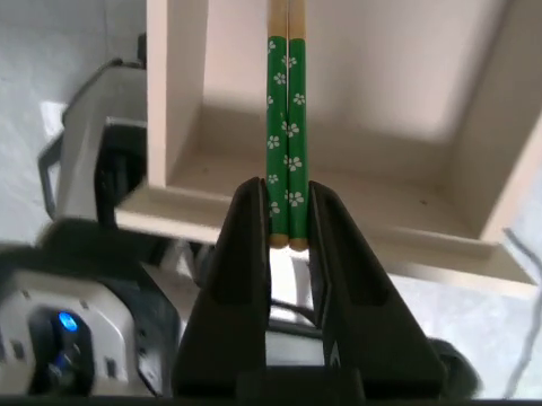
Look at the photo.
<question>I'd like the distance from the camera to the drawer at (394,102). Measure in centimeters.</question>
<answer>43.3</answer>
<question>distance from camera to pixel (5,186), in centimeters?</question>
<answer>102.8</answer>
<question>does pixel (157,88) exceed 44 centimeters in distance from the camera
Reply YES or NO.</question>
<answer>NO</answer>
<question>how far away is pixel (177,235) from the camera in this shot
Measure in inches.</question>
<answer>13.9</answer>
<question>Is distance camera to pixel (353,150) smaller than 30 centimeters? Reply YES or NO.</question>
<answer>NO</answer>
